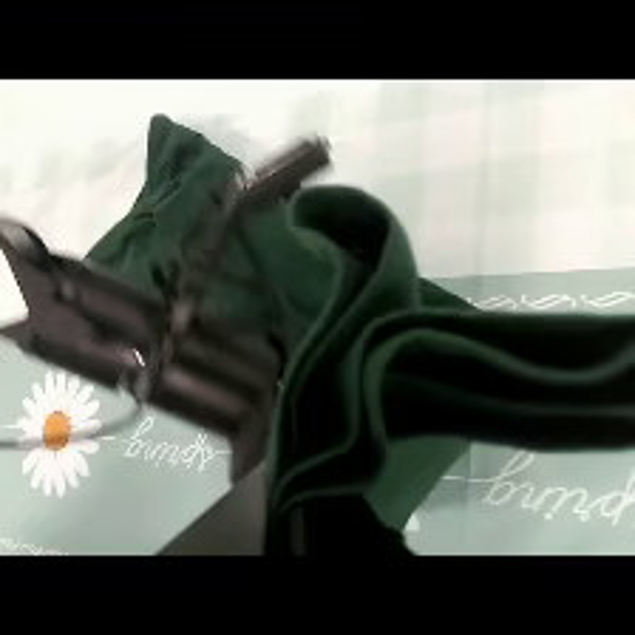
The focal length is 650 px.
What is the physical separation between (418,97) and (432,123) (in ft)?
0.08

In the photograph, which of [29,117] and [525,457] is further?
[29,117]

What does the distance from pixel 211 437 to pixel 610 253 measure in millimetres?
320

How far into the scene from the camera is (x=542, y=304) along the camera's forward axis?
408mm

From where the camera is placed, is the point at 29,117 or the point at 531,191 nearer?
the point at 531,191

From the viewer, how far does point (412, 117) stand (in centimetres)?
47.3

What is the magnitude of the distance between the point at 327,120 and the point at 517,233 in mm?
181

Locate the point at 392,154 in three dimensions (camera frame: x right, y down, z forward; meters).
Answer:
(0.086, -0.146, 0.478)

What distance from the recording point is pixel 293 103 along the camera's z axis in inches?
20.93

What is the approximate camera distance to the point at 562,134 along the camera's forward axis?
1.366 feet

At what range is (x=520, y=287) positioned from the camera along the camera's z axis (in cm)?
41.7

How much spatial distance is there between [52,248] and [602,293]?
51.5 centimetres

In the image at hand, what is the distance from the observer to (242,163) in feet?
1.80

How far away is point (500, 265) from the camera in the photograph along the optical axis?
16.76 inches

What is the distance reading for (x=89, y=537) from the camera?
0.59 m

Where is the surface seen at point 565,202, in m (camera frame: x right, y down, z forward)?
(0.182, -0.094, 0.410)

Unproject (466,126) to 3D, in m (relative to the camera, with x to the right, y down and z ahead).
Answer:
(0.132, -0.157, 0.451)

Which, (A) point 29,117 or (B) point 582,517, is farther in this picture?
(A) point 29,117

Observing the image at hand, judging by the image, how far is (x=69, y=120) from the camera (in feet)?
2.23

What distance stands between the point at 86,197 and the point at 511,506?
49.0cm

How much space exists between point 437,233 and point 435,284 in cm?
3.7
